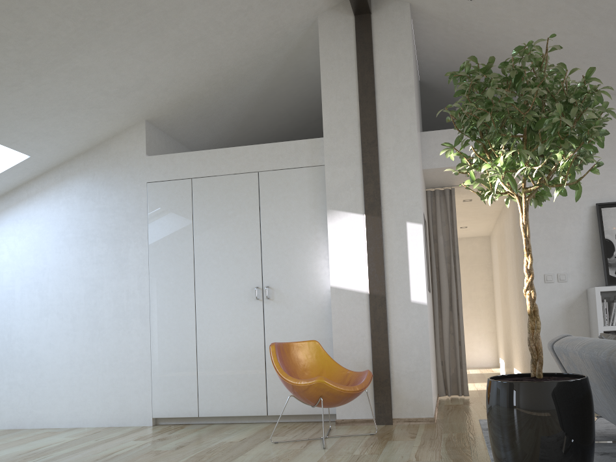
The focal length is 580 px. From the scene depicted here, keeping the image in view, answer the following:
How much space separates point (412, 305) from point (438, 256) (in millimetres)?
1702

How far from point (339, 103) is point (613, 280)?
2858 mm

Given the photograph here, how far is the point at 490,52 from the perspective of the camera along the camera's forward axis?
5.38 m

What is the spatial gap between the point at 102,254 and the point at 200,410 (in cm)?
174

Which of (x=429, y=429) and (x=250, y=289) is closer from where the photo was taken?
(x=429, y=429)

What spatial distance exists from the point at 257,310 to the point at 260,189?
1089 millimetres

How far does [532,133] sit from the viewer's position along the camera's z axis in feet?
7.74

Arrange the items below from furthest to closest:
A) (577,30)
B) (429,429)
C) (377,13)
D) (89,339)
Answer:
1. (89,339)
2. (377,13)
3. (577,30)
4. (429,429)

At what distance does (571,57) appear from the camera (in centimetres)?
495

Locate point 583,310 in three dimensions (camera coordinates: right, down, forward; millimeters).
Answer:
(2508, 712, 5063)

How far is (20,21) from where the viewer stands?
13.2ft

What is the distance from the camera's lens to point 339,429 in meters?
4.48

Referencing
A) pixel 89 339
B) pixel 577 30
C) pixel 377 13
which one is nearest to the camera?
pixel 577 30

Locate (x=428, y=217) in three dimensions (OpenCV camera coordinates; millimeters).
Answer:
(1331, -148, 6356)

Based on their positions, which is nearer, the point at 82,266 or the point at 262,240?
the point at 262,240

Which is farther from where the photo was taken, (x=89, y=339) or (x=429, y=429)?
(x=89, y=339)

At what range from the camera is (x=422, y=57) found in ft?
19.7

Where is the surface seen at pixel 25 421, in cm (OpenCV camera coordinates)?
(-267, 180, 549)

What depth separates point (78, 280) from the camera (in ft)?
18.3

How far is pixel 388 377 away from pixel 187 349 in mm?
1860

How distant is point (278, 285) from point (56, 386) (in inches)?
92.1

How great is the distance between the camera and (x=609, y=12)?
4181mm

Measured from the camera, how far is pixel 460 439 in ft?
12.5
